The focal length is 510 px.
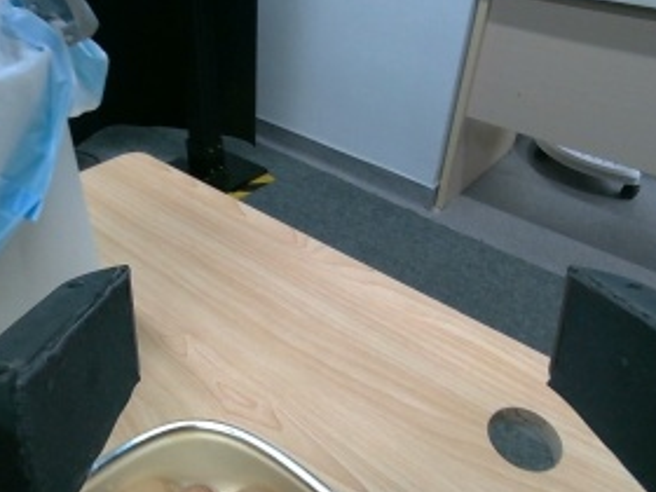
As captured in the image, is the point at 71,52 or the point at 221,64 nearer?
the point at 71,52

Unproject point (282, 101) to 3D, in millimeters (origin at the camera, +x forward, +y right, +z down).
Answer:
(1906, -172, -537)

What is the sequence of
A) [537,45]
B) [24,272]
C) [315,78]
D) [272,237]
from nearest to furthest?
1. [24,272]
2. [272,237]
3. [537,45]
4. [315,78]

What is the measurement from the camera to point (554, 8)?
1.242 metres

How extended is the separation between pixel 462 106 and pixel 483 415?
4.181ft

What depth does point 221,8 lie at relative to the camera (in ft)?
4.724

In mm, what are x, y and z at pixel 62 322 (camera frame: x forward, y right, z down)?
(71, -38, 11)

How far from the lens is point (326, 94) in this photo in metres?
1.760

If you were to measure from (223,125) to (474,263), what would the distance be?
3.030 ft

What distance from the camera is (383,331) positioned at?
42.9 cm

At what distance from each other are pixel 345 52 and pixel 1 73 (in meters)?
1.553

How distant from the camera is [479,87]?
1.449 metres

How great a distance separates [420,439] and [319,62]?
1552mm

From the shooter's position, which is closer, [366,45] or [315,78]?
[366,45]

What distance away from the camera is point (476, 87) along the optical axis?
1.452 m

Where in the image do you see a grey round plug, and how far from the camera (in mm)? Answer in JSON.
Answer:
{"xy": [523, 439], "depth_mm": 358}

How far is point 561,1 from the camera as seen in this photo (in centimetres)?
122.6

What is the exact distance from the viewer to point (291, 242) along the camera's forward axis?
0.519m
